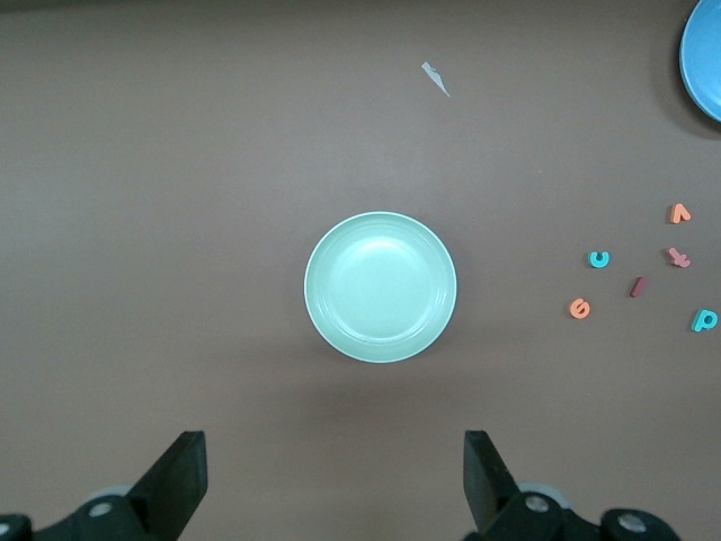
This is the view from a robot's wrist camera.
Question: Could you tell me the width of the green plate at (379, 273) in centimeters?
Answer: 19.6 centimetres.

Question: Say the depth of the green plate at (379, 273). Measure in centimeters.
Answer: 58.1 centimetres.

